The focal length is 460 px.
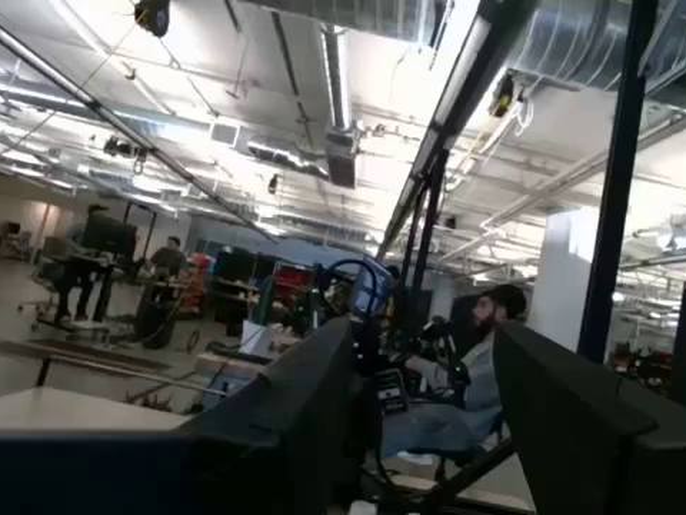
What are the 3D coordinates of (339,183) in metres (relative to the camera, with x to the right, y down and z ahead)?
(-0.024, -0.724, 4.597)

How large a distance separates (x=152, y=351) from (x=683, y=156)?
469.2 centimetres

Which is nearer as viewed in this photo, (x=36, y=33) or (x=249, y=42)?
(x=249, y=42)

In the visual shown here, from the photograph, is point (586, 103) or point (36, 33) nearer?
point (586, 103)

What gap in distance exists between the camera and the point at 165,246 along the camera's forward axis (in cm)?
484.1

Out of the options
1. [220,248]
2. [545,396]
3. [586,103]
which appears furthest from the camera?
[220,248]

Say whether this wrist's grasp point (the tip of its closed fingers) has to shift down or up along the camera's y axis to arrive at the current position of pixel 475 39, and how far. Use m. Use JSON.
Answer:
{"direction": "up", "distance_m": 0.746}

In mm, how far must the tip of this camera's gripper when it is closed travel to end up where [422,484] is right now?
733

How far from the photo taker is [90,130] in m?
4.922

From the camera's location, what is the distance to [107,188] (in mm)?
4898

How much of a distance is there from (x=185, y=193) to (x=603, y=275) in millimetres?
4688

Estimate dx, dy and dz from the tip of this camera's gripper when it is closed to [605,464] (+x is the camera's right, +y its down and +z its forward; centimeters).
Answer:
(1.5, 0.9, -4.8)

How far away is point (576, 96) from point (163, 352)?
163.93 inches

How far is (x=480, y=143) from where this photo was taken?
280.3 centimetres

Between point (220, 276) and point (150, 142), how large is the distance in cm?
149.9

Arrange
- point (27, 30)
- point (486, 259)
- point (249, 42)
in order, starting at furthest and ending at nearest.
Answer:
point (486, 259)
point (27, 30)
point (249, 42)

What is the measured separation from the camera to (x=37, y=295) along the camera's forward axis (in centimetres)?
475.3

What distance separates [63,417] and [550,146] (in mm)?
3012

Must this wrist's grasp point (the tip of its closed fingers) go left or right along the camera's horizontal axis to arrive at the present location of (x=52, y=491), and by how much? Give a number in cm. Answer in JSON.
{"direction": "left", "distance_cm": 4.3}

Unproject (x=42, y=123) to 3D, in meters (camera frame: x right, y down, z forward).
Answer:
(-3.009, -1.345, 4.950)

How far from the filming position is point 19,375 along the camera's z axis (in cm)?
359.8

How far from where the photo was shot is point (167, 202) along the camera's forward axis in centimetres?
492.7

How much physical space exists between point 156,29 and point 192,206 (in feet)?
6.981

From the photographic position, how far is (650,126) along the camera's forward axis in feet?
7.940

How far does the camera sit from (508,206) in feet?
12.821

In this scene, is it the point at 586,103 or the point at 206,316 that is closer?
the point at 586,103

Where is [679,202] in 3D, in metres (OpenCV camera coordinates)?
(2.493, -0.410, 3.180)
